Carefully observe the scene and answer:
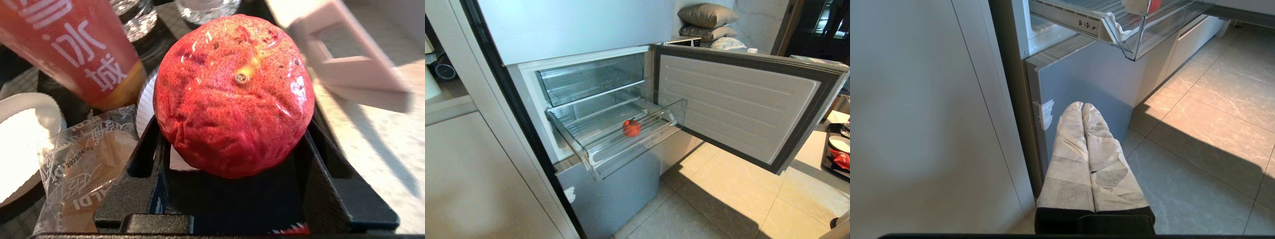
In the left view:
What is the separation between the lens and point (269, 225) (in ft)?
0.418

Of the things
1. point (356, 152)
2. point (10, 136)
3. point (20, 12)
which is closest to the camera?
point (20, 12)

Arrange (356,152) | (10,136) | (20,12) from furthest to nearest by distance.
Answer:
(10,136)
(356,152)
(20,12)

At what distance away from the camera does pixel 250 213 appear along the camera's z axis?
132 mm

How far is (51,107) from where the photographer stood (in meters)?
0.207

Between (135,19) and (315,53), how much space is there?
0.184 m

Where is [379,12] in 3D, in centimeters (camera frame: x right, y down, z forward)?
(14.8, -9.3, 19.2)

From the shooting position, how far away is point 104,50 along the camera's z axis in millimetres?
144

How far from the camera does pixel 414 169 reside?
0.432ft

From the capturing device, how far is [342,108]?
0.157 metres

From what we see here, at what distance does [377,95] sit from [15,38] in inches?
7.57

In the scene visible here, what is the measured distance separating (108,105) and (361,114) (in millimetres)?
194

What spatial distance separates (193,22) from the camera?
23.1 centimetres

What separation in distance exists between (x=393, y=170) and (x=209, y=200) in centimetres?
11.7

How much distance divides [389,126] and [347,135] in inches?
1.11

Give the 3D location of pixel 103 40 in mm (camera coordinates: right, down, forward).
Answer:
(-70, -49, 140)

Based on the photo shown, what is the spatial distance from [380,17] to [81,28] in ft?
0.771

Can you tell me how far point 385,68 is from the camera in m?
0.103

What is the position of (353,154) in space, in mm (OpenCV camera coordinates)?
(92, 25, 141)

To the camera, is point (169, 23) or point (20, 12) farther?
point (169, 23)

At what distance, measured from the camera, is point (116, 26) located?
149 millimetres

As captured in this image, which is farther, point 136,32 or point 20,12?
point 136,32
